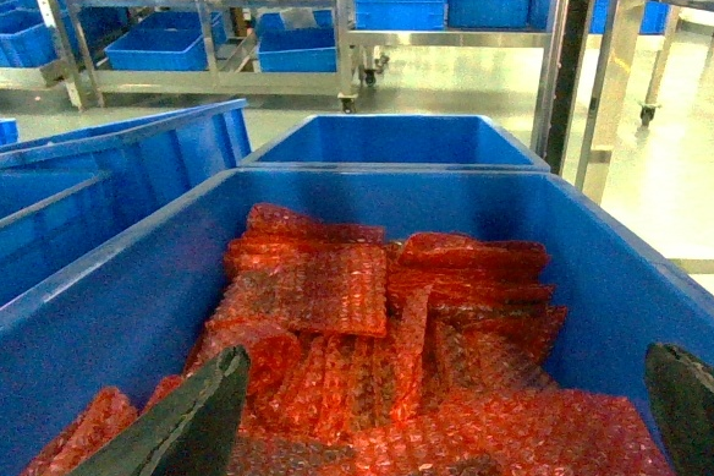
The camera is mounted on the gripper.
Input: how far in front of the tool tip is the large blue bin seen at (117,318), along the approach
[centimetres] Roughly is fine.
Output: 16 centimetres ahead.
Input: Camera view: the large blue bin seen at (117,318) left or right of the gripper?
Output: The answer is left.
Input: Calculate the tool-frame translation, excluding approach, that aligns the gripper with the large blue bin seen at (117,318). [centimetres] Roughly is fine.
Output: Shift 18 centimetres to the left and 11 centimetres down.
